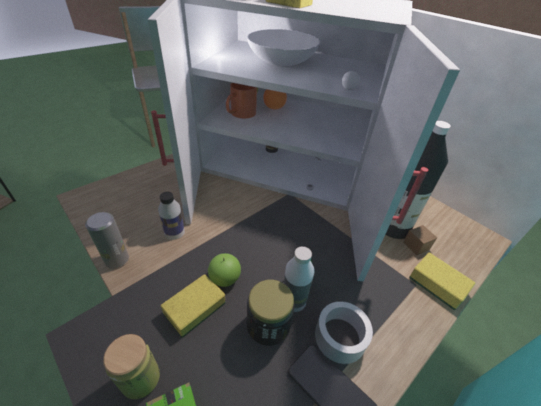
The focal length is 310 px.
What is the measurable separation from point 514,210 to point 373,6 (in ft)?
2.028

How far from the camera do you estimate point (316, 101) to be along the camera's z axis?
1003mm

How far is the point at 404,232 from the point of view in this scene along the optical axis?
79.8cm

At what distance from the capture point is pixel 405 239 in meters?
0.796

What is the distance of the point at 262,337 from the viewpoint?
1.847 feet

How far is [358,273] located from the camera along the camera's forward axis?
2.301 feet

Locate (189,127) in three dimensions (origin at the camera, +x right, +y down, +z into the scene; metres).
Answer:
(-0.205, -0.190, 0.772)

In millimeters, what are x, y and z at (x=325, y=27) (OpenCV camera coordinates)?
(154, -492, 860)

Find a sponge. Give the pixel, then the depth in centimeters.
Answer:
(442,281), 67.5 centimeters

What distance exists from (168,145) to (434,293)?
2.150 m

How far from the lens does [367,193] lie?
69.8cm

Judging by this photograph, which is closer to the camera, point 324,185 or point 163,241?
point 163,241

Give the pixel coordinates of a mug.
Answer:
(242,101)

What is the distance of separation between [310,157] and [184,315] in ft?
2.176

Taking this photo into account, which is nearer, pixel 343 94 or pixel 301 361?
pixel 301 361

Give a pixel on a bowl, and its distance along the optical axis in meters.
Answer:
[284,42], 0.880 meters

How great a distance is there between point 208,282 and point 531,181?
79.7 cm

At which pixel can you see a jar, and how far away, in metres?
(270, 312), 0.530 metres

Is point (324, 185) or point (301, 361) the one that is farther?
point (324, 185)

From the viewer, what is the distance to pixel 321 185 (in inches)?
36.79

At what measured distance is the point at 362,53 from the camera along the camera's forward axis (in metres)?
0.869
